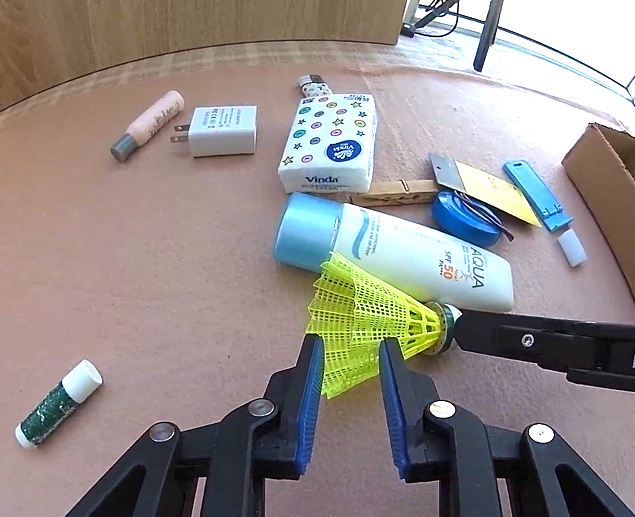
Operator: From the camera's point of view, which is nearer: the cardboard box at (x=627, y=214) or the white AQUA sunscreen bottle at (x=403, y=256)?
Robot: the white AQUA sunscreen bottle
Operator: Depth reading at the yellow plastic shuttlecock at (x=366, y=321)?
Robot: 13.0cm
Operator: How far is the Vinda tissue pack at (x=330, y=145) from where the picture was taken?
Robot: 18.8cm
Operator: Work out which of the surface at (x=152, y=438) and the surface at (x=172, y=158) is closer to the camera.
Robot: the surface at (x=152, y=438)
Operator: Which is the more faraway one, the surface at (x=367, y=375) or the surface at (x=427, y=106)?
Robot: the surface at (x=427, y=106)
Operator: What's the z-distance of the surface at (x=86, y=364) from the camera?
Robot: 13.1cm
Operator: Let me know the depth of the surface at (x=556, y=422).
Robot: 14.8cm
